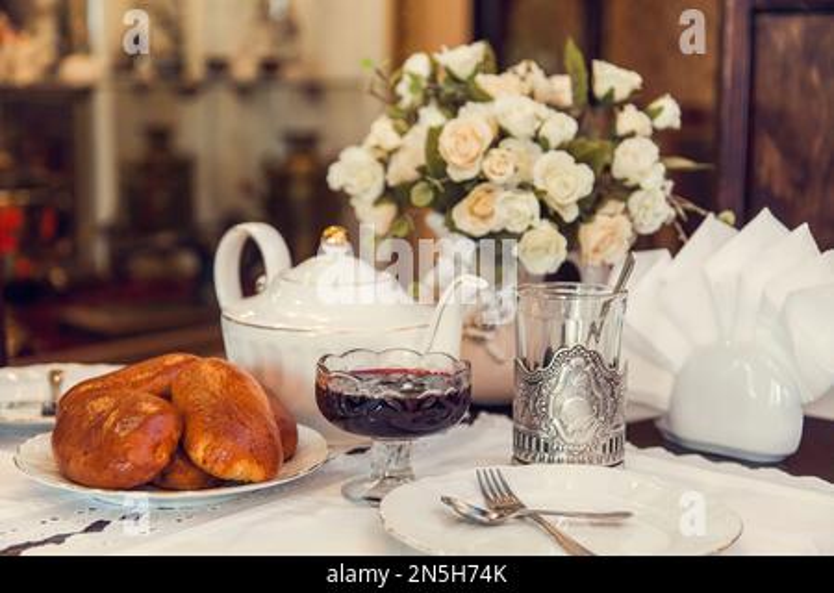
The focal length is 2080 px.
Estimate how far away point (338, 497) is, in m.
1.40
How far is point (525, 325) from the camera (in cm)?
144.9
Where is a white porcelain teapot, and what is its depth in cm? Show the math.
Location: (319, 315)
Opposite edges: (219, 302), (460, 334)
Size in the image = sqrt((460 - 219)**2 + (334 - 302)**2) = 243 px
Actual size ~ 17.7 cm
Depth = focal length * actual size / size in the image = 2080 * 17.7 / 243 = 151.5 cm
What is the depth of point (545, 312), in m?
1.44
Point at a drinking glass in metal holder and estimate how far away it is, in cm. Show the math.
Location: (569, 375)
Opposite edges: (569, 284), (569, 462)
Size in the image = 462 - 284 = 178 px
Actual size ~ 12.3 cm
Depth = focal length * actual size / size in the image = 2080 * 12.3 / 178 = 143.7 cm
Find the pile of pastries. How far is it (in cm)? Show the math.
Location: (173, 427)
Opposite edges: (52, 432), (295, 423)
Size in the image = sqrt((295 - 52)**2 + (432 - 423)**2) = 243 px
Actual size ~ 15.8 cm
Depth = focal length * actual size / size in the image = 2080 * 15.8 / 243 = 135.2 cm
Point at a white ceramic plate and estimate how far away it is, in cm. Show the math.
Location: (562, 492)
Opposite edges: (380, 510), (740, 521)
Size in the image = sqrt((740 - 380)**2 + (521 - 510)**2) = 360 px
Actual size ~ 22.7 cm
Depth = focal length * actual size / size in the image = 2080 * 22.7 / 360 = 131.2 cm
